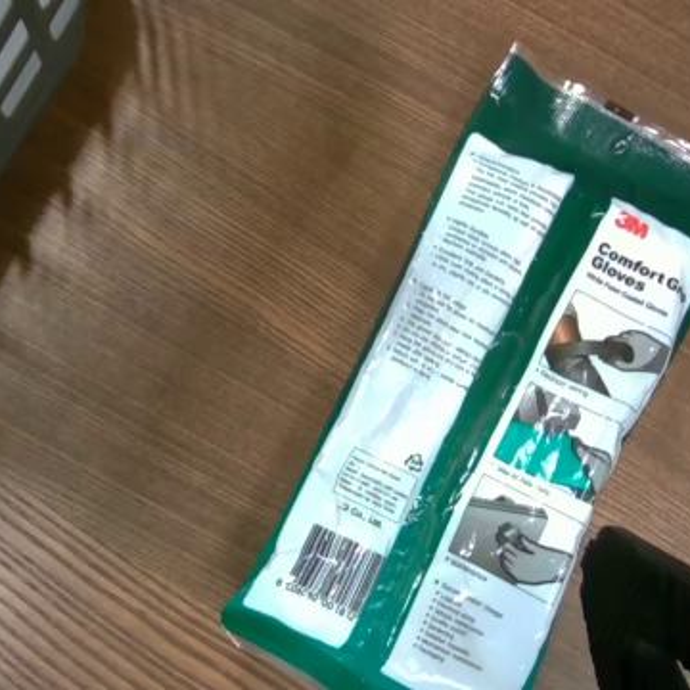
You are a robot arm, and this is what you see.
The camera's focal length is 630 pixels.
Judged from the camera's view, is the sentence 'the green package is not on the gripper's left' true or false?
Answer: true
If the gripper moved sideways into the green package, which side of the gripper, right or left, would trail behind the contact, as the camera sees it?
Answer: left
